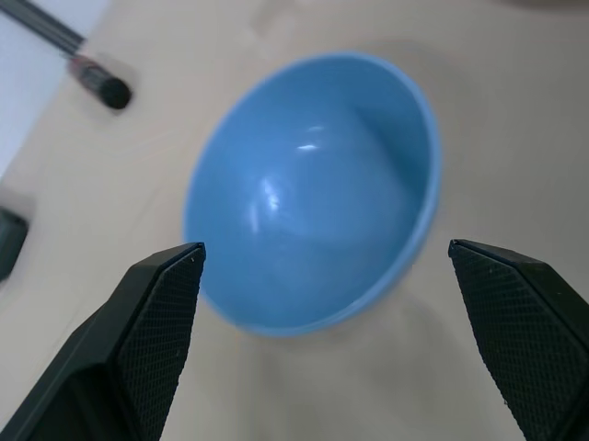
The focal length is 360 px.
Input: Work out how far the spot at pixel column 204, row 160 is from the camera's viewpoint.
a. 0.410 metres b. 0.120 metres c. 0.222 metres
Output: c
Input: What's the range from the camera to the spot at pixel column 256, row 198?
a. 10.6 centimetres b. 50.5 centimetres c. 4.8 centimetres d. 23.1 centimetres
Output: d
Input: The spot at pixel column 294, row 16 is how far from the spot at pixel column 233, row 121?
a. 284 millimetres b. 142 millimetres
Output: b
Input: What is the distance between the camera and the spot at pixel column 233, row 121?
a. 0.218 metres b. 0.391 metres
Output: a
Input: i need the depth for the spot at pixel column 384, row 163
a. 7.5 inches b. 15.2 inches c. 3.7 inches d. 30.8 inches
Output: a
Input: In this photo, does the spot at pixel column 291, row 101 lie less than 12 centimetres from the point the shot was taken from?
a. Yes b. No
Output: b
